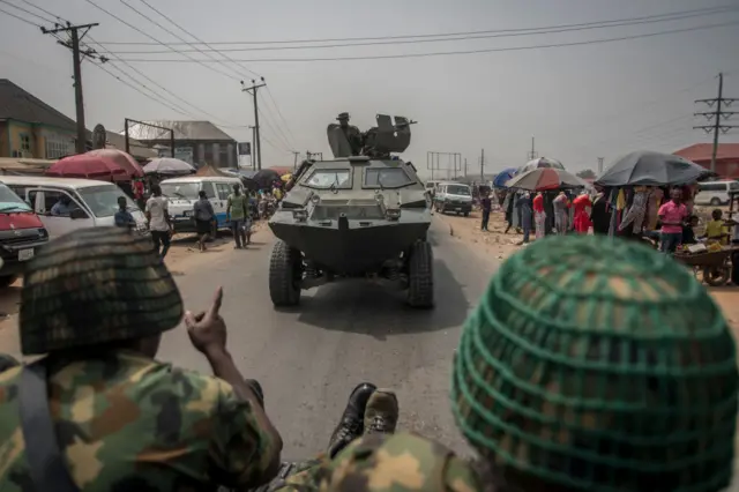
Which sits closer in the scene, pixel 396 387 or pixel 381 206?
pixel 396 387

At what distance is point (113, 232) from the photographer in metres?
1.44

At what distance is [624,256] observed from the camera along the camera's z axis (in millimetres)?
923

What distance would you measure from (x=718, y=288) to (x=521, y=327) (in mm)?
8718

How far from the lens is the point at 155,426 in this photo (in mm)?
1266

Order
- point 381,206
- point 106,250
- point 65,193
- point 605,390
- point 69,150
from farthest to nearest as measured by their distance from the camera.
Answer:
point 69,150
point 65,193
point 381,206
point 106,250
point 605,390

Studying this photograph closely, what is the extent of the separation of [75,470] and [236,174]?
1172 inches

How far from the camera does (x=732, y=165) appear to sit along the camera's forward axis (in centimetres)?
5150

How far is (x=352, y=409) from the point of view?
2.62 m

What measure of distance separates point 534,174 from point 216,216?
26.4ft

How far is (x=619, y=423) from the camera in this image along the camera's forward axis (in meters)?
0.82

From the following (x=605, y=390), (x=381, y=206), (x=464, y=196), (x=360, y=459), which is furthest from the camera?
(x=464, y=196)

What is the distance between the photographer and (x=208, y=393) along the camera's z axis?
133cm

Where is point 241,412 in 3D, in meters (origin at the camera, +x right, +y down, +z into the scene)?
(-0.29, 0.38, 1.37)

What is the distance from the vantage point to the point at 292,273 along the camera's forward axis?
6785 mm

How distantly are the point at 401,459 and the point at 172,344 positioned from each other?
4900mm

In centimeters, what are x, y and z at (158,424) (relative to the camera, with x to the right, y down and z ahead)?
(-44, 37, 127)

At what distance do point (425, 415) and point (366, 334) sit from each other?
1.93 meters

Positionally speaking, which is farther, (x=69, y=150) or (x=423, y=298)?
(x=69, y=150)

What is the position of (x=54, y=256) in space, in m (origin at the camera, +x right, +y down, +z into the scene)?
(-0.70, 0.02, 1.36)

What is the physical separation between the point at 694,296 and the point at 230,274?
359 inches

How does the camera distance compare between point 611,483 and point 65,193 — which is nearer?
point 611,483

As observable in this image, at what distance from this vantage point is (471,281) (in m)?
8.71
